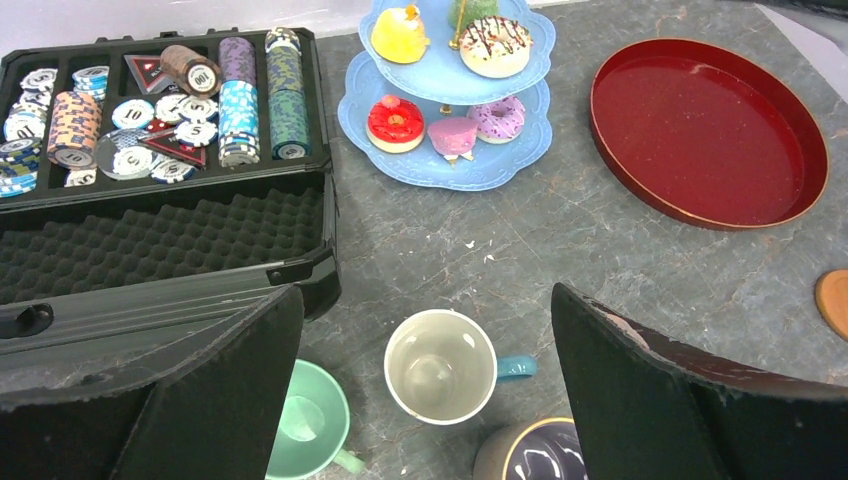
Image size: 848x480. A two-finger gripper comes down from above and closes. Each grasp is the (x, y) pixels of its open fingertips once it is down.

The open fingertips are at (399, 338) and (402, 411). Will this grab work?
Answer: No

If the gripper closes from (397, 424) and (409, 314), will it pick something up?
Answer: Yes

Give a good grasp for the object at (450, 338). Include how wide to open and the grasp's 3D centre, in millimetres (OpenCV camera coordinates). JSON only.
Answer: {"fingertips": [[381, 401], [498, 386]], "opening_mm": 90, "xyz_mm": [8, 116, 328]}

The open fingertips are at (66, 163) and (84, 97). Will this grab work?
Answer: Yes

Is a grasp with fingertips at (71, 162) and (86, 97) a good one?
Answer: Yes

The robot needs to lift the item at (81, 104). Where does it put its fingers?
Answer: [[44, 134], [112, 121]]

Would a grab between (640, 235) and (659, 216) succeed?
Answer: No

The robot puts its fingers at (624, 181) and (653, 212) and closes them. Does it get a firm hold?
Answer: No

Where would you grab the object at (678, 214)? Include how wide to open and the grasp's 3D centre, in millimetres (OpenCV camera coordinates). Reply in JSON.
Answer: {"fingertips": [[629, 210], [647, 183]], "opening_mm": 49, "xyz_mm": [243, -52, 504]}

